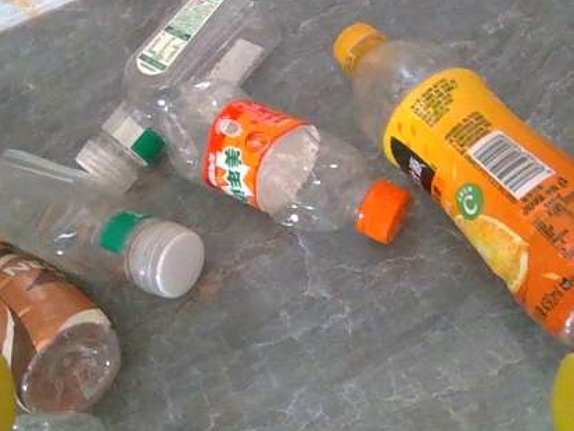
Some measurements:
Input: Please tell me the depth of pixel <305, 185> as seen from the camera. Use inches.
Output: Roughly 11.2 inches.
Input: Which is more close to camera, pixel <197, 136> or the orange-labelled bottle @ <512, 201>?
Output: It's the orange-labelled bottle @ <512, 201>.
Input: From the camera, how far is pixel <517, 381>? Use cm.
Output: Close to 24.8 centimetres.
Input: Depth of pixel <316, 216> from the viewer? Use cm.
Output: Somewhere near 29.2 centimetres.
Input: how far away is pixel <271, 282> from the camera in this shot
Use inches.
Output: It's roughly 12.3 inches from the lens.
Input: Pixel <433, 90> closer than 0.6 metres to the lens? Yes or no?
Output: Yes
